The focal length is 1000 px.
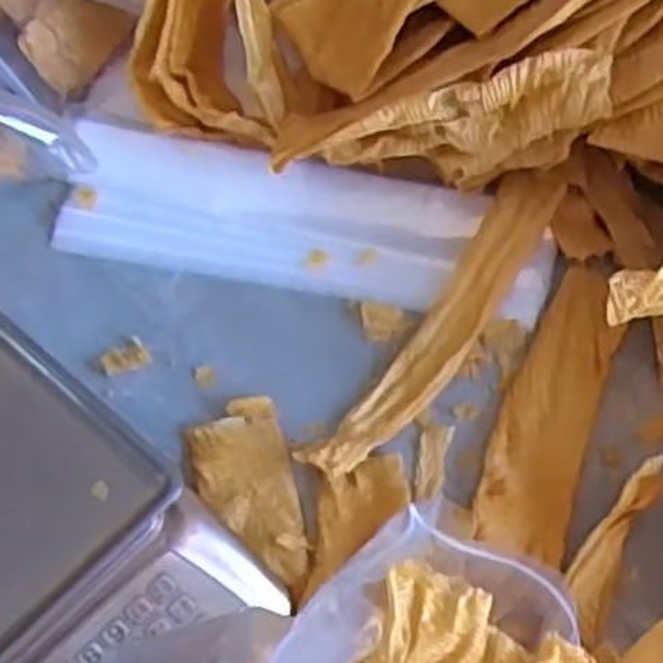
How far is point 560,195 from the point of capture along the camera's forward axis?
2.685ft

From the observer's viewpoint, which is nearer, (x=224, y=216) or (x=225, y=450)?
(x=225, y=450)

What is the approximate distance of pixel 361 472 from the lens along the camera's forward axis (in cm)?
75.9

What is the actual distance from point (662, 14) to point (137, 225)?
46.3 cm

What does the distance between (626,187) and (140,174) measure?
0.428m

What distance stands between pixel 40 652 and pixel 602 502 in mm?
408

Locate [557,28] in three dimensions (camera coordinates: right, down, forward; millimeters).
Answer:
(172, -228, 761)

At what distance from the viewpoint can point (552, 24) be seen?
0.764 metres

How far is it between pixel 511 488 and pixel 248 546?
0.200 m

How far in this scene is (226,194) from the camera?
0.906 m

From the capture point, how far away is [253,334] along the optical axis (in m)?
0.856

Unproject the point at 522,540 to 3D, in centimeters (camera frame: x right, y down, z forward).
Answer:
(14.0, 15.3, 71.3)

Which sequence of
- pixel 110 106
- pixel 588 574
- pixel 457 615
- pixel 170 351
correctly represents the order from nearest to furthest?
pixel 457 615 < pixel 588 574 < pixel 170 351 < pixel 110 106

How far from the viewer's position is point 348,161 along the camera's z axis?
0.818 m

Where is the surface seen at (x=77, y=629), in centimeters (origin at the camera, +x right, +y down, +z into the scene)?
(-16.7, 19.7, 65.9)

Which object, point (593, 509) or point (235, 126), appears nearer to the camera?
point (593, 509)

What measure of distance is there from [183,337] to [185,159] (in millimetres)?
181

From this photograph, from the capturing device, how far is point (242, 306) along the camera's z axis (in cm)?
85.5

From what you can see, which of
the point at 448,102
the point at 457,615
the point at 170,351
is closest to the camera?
the point at 457,615

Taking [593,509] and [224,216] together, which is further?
[224,216]

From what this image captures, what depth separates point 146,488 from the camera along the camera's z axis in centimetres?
66.1

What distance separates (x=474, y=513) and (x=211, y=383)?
0.805 ft

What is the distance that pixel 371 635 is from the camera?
48.7 cm
